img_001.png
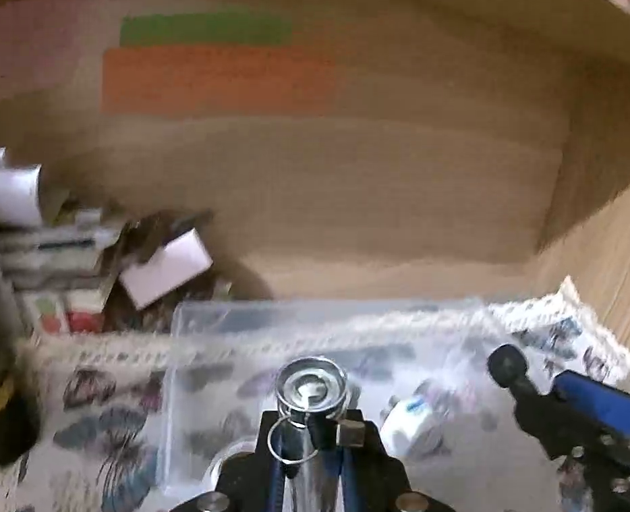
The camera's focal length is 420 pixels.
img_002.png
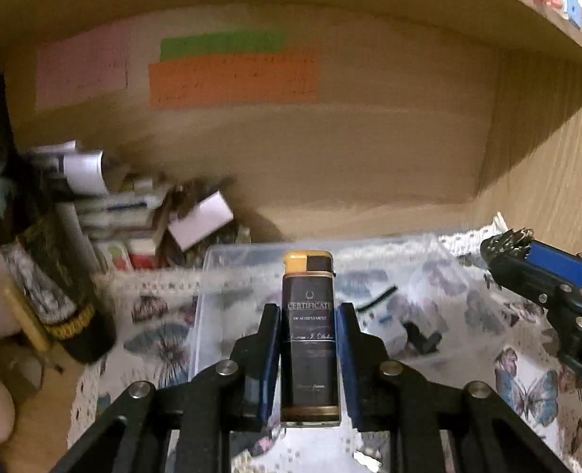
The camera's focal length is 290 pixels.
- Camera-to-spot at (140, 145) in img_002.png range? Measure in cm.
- 32.1 cm
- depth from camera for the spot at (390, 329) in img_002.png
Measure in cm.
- 24.3 cm
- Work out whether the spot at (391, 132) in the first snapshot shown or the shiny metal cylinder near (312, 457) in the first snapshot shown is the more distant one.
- the spot at (391, 132) in the first snapshot shown
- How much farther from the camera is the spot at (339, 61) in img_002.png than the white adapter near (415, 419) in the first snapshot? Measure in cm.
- 5.7 cm
